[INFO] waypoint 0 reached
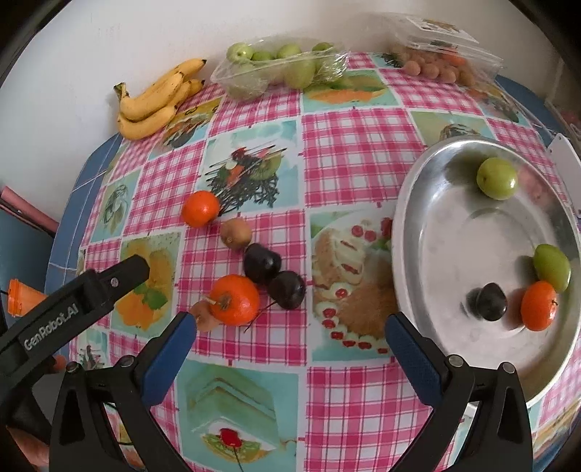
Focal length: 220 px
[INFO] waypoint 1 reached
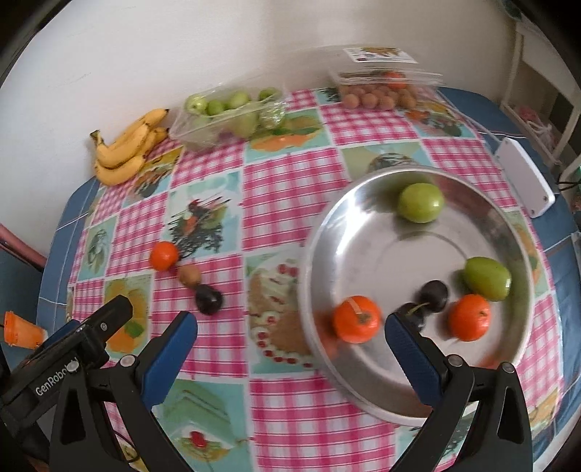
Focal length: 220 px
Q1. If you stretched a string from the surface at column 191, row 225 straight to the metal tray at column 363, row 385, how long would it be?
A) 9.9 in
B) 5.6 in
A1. A)

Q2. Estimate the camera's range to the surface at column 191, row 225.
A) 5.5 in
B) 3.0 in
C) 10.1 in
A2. C)

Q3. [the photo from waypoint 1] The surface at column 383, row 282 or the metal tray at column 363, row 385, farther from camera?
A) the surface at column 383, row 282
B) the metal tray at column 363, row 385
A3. A)

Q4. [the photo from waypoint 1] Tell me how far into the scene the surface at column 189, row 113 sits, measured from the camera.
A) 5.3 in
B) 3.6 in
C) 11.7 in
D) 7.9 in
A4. C)

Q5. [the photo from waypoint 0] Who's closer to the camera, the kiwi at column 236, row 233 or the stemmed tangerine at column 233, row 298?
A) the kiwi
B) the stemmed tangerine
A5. B)

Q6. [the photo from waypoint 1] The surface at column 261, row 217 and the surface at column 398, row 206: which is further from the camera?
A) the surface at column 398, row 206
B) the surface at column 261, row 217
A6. B)

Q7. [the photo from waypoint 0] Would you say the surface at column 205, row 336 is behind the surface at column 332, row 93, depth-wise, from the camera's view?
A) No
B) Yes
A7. A)

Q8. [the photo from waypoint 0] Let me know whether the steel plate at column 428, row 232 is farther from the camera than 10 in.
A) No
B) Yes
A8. A)

